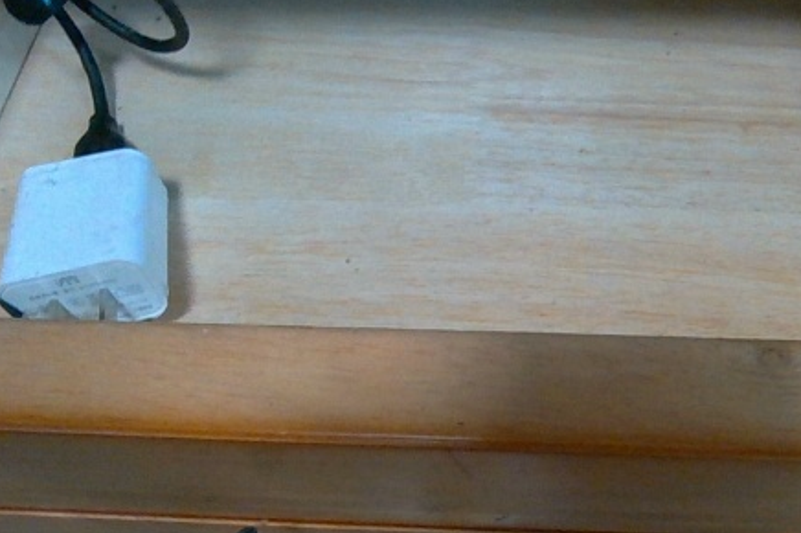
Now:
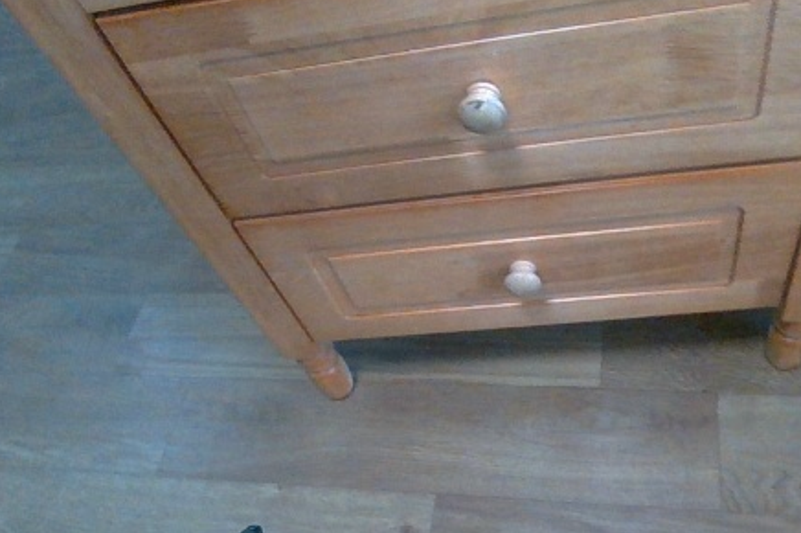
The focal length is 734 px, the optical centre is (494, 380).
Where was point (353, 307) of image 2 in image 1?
hidden
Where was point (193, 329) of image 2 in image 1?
hidden
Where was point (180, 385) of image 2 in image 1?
hidden
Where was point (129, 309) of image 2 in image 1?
out of view
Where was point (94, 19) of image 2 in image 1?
out of view
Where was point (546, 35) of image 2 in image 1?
out of view
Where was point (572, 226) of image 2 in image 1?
hidden
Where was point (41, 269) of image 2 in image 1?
out of view
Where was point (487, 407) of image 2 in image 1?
hidden
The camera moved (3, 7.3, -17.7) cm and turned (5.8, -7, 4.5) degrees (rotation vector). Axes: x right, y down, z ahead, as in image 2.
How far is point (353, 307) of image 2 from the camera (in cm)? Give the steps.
Match in image 1: hidden, so can't triangulate
Depth by eye ≈ 56.4 cm
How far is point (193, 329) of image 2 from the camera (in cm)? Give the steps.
Match in image 1: hidden, so can't triangulate
Depth by eye ≈ 80.0 cm
